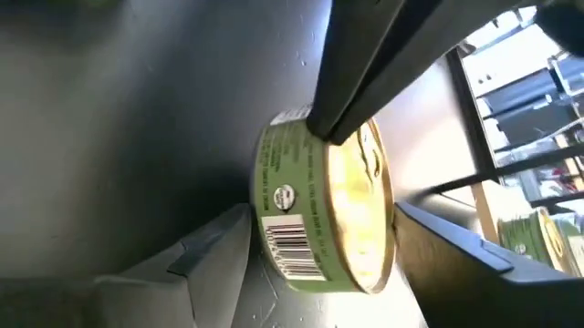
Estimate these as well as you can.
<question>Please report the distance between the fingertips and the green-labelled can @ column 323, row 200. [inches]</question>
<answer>Approximately 0.6 in.</answer>
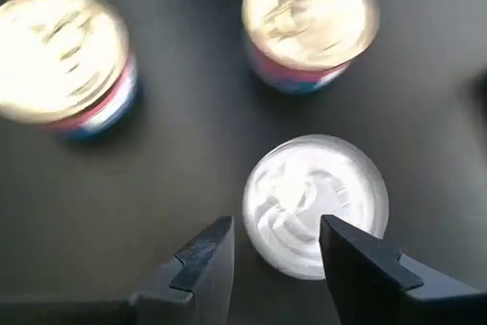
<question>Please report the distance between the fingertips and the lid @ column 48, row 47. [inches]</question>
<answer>Approximately 7.2 in.</answer>
